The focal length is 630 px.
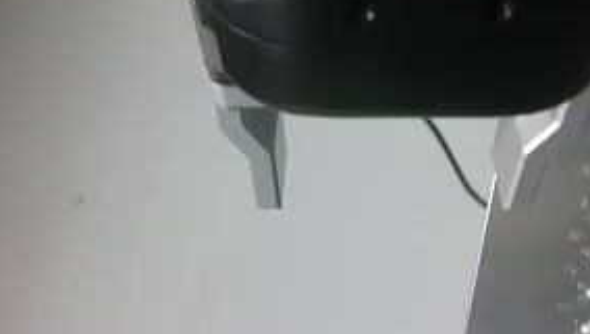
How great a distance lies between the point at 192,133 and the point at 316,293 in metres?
0.43

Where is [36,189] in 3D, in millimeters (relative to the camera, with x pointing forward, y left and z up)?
(1367, 537, -48)

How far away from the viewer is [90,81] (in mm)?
1413

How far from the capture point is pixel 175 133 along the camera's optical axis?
1.29 meters

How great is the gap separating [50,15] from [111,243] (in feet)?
1.96

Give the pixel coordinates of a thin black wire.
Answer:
(456, 169)

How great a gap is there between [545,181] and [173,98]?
1.04 metres

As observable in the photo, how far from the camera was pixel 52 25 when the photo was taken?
1.50 metres

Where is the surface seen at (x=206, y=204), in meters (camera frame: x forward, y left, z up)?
(1.213, 0.167, -0.071)

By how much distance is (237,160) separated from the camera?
1215 millimetres

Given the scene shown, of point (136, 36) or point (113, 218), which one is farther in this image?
point (136, 36)

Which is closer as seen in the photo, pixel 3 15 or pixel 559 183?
pixel 559 183

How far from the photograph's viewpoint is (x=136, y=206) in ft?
4.16

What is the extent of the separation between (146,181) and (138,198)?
3.6 cm

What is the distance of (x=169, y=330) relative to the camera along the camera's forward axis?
1.15 meters

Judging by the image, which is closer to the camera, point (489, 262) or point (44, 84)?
point (489, 262)

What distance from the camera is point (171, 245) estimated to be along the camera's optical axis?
3.974ft

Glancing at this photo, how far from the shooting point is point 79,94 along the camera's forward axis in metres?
1.41
